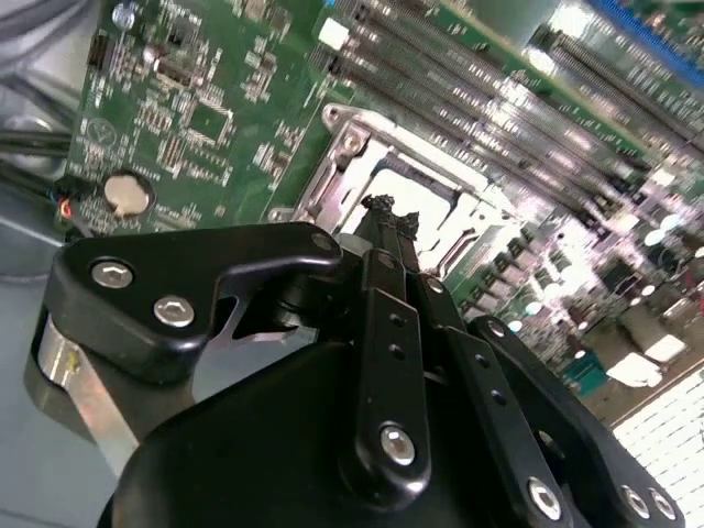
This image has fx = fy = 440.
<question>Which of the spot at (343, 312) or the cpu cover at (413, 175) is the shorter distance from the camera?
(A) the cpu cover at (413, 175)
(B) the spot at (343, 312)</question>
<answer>(B) the spot at (343, 312)</answer>
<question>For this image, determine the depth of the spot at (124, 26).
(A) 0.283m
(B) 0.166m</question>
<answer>(B) 0.166m</answer>
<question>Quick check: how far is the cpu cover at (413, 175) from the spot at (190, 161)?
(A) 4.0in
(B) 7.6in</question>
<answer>(A) 4.0in</answer>
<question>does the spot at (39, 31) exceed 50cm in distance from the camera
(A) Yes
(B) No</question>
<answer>(B) No</answer>
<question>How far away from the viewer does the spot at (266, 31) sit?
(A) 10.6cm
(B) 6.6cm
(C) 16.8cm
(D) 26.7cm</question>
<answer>(C) 16.8cm</answer>
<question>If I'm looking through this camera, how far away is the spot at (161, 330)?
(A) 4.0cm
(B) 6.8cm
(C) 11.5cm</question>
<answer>(B) 6.8cm</answer>
